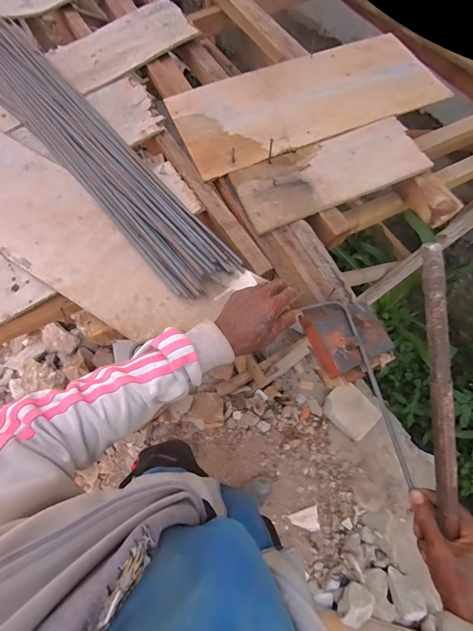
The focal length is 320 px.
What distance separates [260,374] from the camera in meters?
1.428

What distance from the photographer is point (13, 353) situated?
4.983ft

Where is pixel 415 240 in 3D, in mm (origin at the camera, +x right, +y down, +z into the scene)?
(683, -285, 1201)

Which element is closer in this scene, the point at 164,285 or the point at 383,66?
the point at 164,285

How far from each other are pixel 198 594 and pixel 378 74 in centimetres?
95.0

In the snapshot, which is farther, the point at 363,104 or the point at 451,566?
the point at 363,104

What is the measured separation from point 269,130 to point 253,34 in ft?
1.430

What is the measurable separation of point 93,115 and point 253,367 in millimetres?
1070

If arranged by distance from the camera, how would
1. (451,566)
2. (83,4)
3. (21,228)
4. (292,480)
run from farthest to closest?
(292,480) > (83,4) > (21,228) > (451,566)

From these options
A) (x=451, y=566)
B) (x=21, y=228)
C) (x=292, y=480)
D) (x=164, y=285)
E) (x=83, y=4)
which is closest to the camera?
(x=451, y=566)

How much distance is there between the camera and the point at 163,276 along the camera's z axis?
53.2 cm

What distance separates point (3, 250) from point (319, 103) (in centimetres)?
69.9

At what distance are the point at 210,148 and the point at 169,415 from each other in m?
1.153

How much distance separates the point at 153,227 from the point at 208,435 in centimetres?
110.1

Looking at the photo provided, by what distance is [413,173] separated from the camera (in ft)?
1.997

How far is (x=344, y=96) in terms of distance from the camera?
2.259 ft

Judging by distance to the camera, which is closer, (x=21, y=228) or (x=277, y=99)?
(x=21, y=228)

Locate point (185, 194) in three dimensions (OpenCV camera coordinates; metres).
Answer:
(-0.100, -0.235, 0.612)

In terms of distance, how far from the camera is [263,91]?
2.285ft

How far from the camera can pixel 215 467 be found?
1435 mm

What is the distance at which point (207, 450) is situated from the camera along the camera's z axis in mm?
1442

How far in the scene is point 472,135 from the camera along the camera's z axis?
736 millimetres

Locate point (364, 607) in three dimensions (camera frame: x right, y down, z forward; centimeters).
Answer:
(44.1, 100.4, 108.5)
